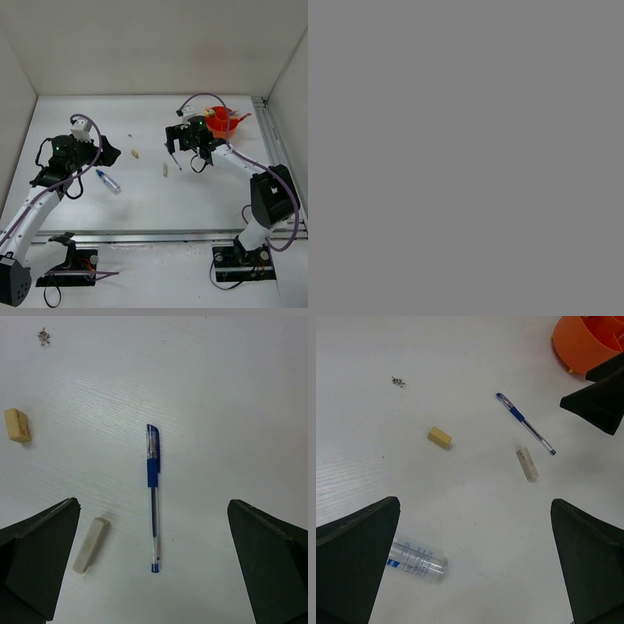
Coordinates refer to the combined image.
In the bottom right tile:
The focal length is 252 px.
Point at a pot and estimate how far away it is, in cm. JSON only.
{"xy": [581, 345], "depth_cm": 47.0}
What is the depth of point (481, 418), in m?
0.42
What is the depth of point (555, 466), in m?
0.45
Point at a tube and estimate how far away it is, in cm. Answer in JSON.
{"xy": [417, 559], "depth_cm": 29.4}
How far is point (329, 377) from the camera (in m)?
0.34
